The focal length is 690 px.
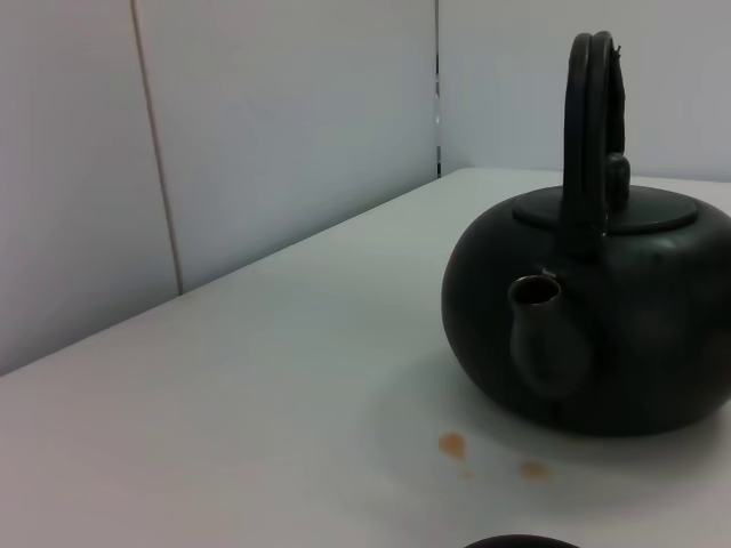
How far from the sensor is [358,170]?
65.3 cm

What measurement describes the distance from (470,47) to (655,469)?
1.819 ft

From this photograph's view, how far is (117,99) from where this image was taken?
422 millimetres

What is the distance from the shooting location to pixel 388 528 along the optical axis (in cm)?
24.9

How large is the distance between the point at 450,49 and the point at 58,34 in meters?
0.45

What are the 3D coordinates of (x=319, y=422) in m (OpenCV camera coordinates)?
(-0.017, 0.067, 0.317)

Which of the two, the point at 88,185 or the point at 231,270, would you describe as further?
the point at 231,270

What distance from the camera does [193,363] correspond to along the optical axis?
1.258 feet

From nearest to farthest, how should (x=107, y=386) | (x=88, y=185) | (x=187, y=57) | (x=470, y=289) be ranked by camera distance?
(x=470, y=289) < (x=107, y=386) < (x=88, y=185) < (x=187, y=57)

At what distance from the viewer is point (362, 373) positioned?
35.7 centimetres

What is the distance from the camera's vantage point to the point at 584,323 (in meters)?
0.25

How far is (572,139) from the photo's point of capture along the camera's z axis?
0.25 meters

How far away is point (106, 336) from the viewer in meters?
0.43

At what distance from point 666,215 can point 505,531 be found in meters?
0.14

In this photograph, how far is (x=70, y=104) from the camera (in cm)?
39.8

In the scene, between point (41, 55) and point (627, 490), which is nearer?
point (627, 490)

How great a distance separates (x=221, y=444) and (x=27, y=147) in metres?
0.20

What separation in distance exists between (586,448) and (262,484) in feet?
0.43

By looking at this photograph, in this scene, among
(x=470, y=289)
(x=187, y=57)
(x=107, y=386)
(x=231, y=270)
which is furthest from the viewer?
(x=231, y=270)

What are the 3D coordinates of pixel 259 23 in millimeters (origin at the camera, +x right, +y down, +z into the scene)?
(-71, -185, 511)

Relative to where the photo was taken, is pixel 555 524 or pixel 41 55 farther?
pixel 41 55

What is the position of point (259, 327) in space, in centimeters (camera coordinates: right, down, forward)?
(-5.9, 3.1, 42.2)

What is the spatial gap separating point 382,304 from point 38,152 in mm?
217
